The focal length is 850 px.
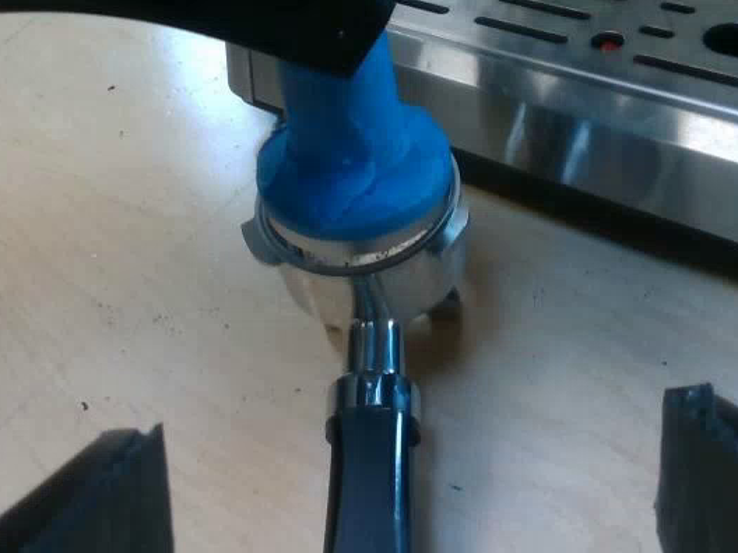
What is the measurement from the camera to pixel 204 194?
0.358 metres

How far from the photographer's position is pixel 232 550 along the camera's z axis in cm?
24.7

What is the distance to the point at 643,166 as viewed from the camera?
0.854 ft

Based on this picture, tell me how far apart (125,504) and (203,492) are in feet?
0.573

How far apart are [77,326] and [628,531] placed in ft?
0.672

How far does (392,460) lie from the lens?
0.218 meters

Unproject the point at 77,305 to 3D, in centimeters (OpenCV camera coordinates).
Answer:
(-10.9, 1.1, 32.7)

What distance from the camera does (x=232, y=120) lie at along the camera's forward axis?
389 millimetres

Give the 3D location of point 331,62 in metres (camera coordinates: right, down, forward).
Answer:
(-0.007, -0.044, 0.175)

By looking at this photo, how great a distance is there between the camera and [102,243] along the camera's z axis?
0.348 m

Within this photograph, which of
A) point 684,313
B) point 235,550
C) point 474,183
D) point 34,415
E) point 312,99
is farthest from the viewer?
point 474,183

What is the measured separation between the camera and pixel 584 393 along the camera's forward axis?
10.20 inches

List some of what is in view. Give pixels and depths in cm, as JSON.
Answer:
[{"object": "handle", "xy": [365, 486], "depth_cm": 21.5}, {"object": "blue tamper", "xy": [345, 165], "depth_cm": 20.8}]

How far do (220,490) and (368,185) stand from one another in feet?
0.362

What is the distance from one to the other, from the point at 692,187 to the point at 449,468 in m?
0.111

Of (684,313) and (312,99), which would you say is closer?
(312,99)

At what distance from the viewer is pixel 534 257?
0.984 feet

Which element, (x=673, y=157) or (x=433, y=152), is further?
(x=673, y=157)
